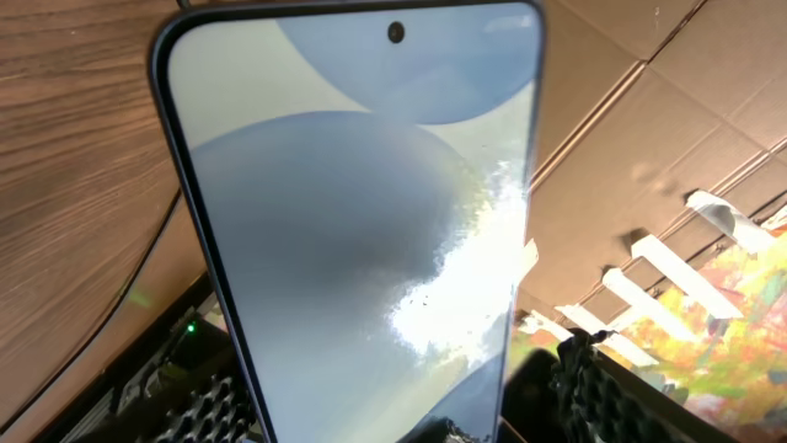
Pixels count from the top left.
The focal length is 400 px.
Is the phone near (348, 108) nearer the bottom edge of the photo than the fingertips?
No.
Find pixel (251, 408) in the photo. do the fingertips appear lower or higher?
In the photo, the fingertips appear higher than pixel (251, 408).
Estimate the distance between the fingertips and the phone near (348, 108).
About 6.0 centimetres from the phone near (348, 108).
